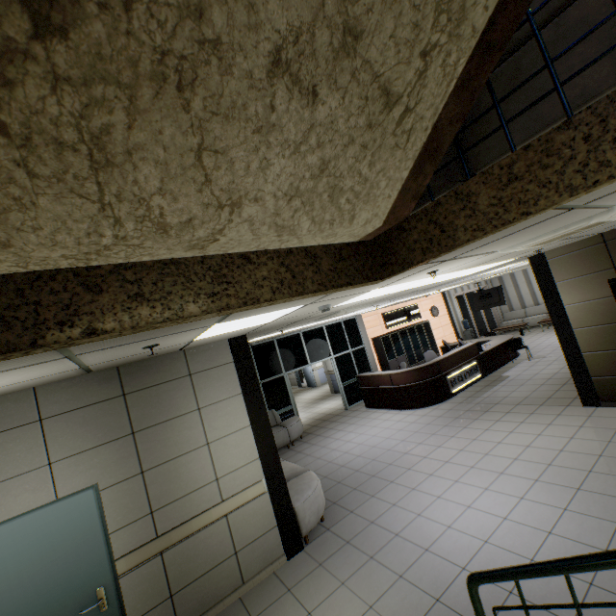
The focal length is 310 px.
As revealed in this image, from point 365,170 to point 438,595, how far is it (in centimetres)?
420

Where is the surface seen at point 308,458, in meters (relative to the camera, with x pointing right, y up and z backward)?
(0.01, -3.87, -7.91)

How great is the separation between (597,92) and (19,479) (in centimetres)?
549

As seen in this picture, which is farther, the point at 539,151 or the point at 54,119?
the point at 539,151

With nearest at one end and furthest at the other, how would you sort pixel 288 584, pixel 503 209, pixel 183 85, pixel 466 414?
pixel 183 85 → pixel 503 209 → pixel 288 584 → pixel 466 414

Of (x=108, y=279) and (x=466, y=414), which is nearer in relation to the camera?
(x=108, y=279)

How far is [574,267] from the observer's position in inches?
240

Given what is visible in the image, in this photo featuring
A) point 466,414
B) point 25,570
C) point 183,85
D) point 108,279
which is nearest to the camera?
point 183,85

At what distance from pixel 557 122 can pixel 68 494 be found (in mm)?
5145

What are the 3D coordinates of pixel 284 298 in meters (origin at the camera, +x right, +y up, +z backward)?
(-0.13, 0.05, -1.75)

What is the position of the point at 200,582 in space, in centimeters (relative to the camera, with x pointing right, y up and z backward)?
(-134, -342, -384)

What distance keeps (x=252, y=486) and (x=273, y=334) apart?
12.9 ft

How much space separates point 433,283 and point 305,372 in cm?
1403

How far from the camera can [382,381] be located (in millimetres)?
9984

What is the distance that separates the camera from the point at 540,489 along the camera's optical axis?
14.2 feet

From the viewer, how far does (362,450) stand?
7406 mm

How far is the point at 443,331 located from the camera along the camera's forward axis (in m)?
15.4

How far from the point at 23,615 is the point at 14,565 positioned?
1.51ft

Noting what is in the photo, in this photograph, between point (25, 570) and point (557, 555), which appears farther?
point (557, 555)

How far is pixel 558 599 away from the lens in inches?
112

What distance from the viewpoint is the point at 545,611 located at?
2775 mm

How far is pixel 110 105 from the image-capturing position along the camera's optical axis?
872mm

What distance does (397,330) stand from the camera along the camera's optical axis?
1302 cm
